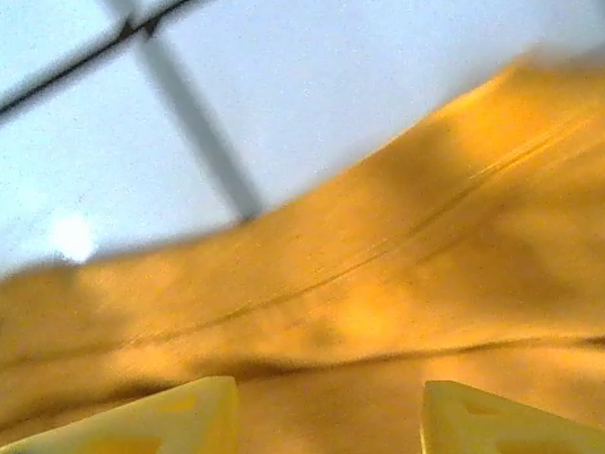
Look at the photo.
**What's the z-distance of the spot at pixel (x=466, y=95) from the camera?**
12 centimeters.

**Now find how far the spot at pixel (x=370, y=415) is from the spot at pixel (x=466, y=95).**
8 centimeters

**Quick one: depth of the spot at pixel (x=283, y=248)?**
About 12 centimeters.

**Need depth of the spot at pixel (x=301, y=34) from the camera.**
About 11 centimeters.

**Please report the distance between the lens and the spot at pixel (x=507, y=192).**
It's about 12 centimeters away.

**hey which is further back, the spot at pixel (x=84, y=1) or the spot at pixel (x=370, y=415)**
The spot at pixel (x=370, y=415) sits farther back.

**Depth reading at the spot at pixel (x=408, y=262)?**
The camera is 13 centimeters from the spot at pixel (x=408, y=262).

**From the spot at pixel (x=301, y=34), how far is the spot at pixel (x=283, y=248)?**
I'd say 5 centimeters.

